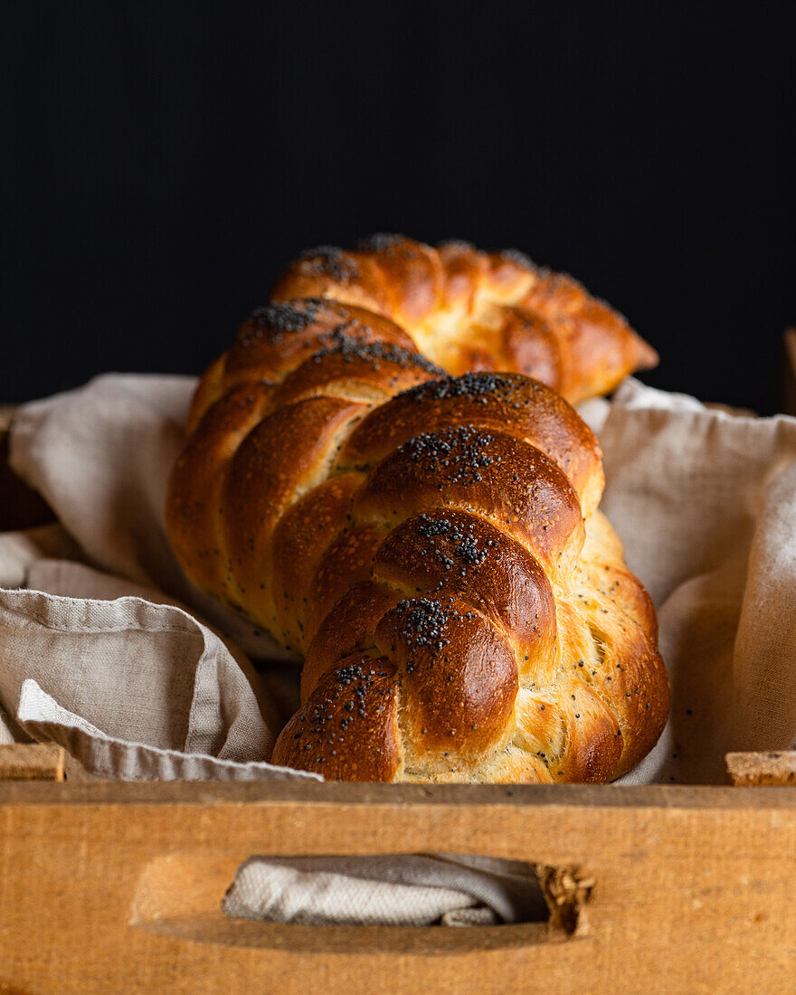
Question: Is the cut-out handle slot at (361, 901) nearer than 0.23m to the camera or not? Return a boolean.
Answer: False

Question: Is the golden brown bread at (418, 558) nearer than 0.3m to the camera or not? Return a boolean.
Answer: False

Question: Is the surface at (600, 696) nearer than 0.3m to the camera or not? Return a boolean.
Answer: False

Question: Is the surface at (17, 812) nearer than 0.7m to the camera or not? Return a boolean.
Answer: True

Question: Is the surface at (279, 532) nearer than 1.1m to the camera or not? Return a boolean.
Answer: True

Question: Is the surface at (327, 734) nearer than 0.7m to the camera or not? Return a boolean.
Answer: True

